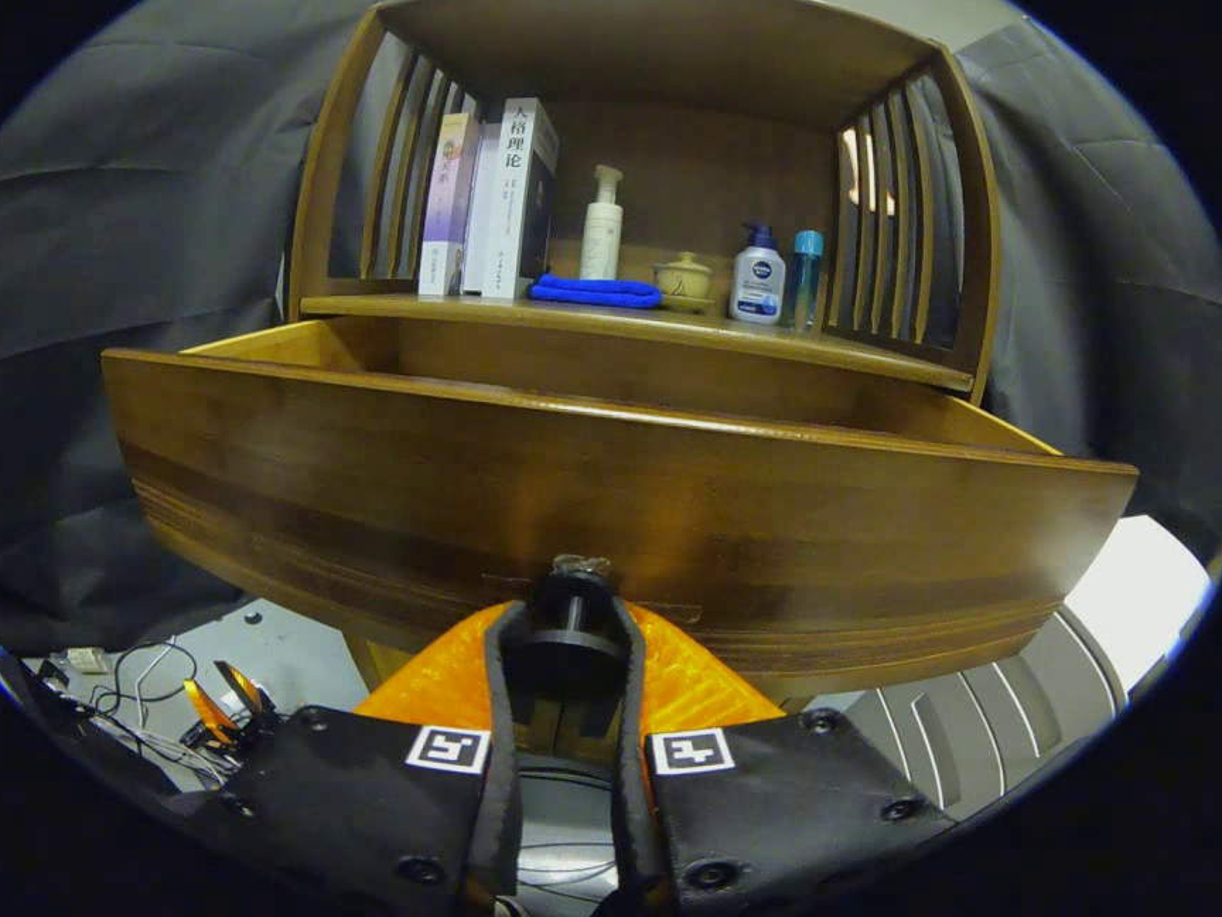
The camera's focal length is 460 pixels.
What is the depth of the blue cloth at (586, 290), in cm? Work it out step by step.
True size ≈ 13.6 cm
Edges: (531, 286), (661, 297)
Apparent size = √((661 - 531)² + (297 - 286)²) = 130 px
Depth = focal length × true size / apparent size = 460 × 13.6 / 130 = 48.1 cm
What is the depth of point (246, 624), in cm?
72.5
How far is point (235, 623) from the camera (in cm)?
71.6
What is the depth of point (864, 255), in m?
0.441
